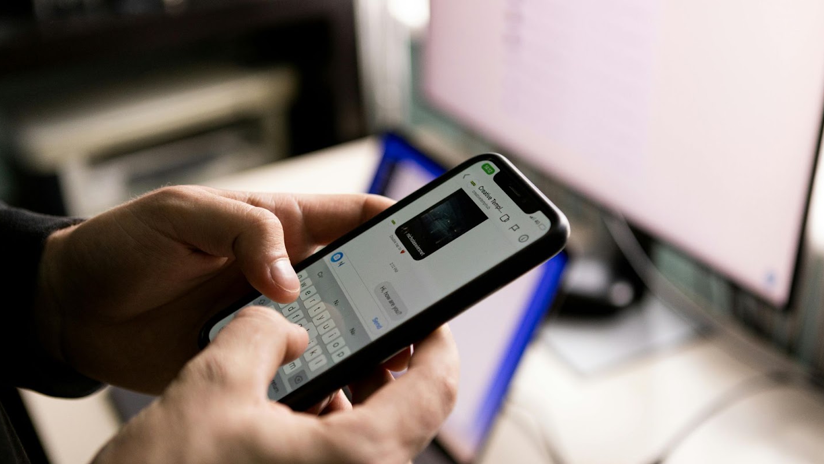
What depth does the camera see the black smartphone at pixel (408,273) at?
38.6 cm.
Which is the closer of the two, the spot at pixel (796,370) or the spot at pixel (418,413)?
The spot at pixel (418,413).
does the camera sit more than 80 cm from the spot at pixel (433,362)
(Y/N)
N.
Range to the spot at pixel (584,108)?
51.3 cm.
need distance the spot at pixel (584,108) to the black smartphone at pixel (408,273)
17.5 cm.
